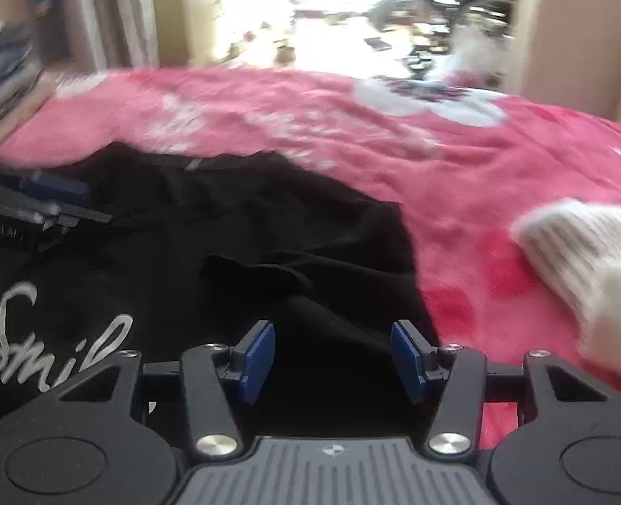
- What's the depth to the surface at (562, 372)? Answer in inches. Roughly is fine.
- Its depth is about 3 inches.
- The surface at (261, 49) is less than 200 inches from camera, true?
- Yes.
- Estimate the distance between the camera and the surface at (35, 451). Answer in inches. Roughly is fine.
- Roughly 2 inches from the viewpoint.
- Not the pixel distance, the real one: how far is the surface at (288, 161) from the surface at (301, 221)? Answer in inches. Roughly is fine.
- Roughly 3 inches in a straight line.
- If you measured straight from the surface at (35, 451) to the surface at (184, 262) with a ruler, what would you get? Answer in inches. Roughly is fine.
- Approximately 9 inches.
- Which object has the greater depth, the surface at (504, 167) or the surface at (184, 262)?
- Farther: the surface at (504, 167)
